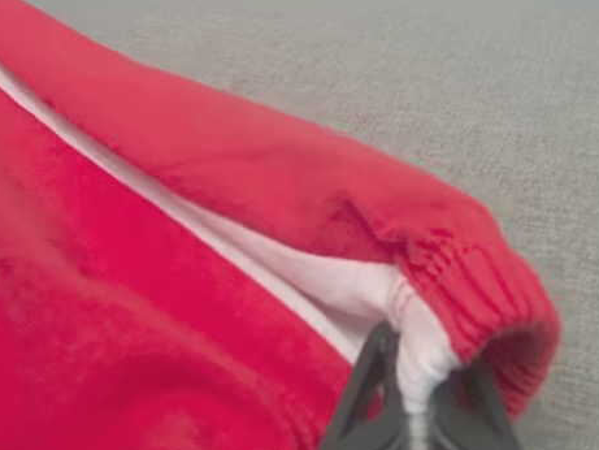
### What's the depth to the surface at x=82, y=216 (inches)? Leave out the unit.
6.3

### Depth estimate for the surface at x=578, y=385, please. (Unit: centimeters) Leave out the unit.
11.4

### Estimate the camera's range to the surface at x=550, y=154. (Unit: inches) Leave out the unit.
6.7

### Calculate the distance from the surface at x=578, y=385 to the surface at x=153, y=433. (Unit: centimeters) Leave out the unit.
7.7

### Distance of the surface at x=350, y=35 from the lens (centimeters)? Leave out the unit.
26.2

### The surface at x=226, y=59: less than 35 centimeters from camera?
Yes.

